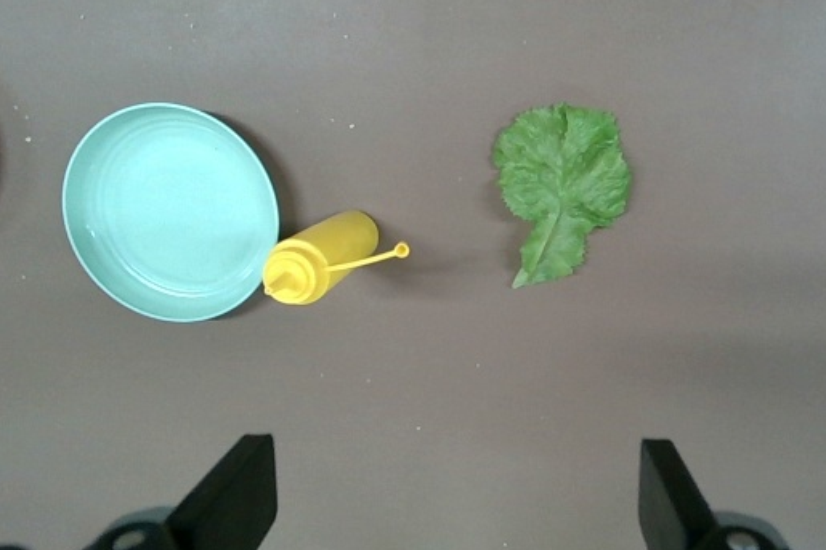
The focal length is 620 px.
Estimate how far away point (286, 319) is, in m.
0.591
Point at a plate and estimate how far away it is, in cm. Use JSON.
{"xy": [170, 215], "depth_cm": 57.3}
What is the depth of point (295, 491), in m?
0.625
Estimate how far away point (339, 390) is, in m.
0.602
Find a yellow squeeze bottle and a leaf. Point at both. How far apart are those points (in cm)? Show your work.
Yellow squeeze bottle: at (313, 260), depth ≈ 43.0 cm
Leaf: at (566, 177), depth ≈ 53.8 cm
Difference across the image ≈ 19.8 cm
Depth difference = 53.8 − 43.0 = 10.8 cm
Distance = √(difference across the image² + depth difference²) = √(19.8² + 10.8²) = 22.6 cm
